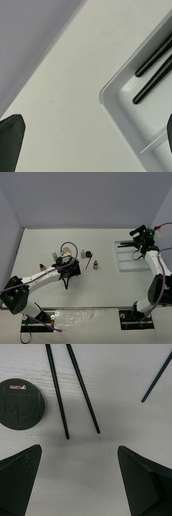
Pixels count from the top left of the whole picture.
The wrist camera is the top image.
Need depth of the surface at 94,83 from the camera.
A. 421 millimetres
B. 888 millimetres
A
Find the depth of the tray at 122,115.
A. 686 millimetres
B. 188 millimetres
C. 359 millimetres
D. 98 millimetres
C
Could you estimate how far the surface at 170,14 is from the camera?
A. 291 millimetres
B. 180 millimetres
A
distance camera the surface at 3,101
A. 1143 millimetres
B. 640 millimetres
B
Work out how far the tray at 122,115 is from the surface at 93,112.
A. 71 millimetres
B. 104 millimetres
A
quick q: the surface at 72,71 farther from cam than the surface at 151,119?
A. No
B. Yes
B
